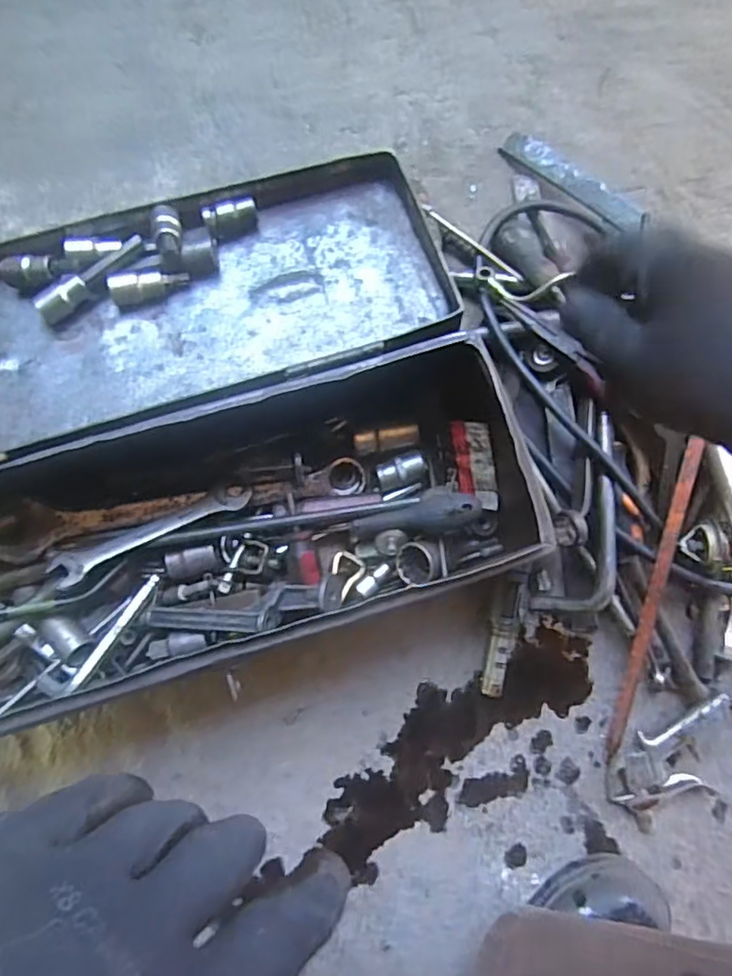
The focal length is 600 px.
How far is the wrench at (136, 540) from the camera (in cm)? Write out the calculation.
Opposite edges: (58, 582), (252, 493)
Actual size parallel to the image plane ~ 15.8 cm
Size in pixels = sqrt((252 - 58)**2 + (582 - 493)**2) = 213 px
Distance from the camera = focal length * actual size / size in pixels = 600 * 15.8 / 213 = 44.5 cm
